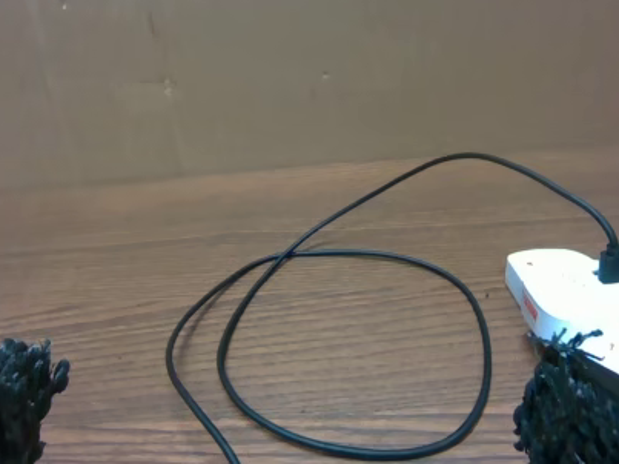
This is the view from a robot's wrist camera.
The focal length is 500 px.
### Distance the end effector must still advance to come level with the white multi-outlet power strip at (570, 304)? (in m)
0.164 m

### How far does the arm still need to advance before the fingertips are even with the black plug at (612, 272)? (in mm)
174 mm

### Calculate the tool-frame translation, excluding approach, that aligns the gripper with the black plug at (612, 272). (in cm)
18.6 cm right and 9.7 cm down

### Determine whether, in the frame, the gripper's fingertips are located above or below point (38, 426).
Above

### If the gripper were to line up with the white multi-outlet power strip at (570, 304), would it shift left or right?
Right

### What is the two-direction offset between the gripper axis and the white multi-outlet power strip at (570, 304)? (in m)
0.160 m right and 0.113 m down

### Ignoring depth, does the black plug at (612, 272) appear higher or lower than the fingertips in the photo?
Higher

